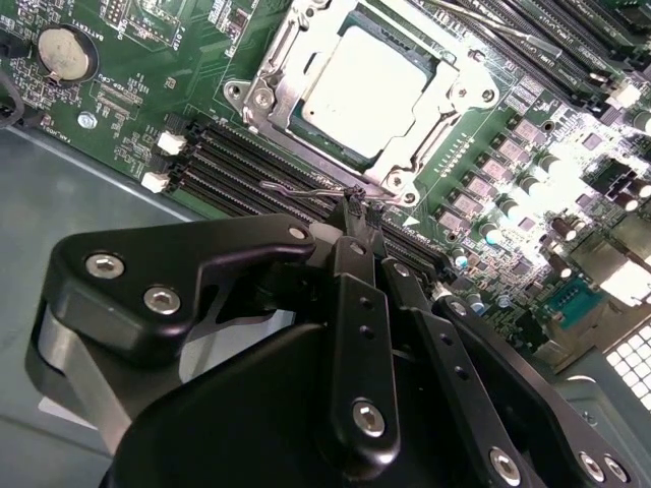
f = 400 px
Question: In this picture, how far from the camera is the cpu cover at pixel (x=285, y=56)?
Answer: roughly 16.1 centimetres

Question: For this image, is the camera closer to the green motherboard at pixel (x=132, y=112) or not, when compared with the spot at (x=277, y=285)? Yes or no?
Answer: no

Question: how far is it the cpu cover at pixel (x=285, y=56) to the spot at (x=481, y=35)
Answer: roughly 7.9 centimetres

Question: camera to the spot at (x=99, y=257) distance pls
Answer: roughly 7.4 centimetres

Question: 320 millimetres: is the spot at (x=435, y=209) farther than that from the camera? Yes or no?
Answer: no

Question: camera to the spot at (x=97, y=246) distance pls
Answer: roughly 7.6 centimetres

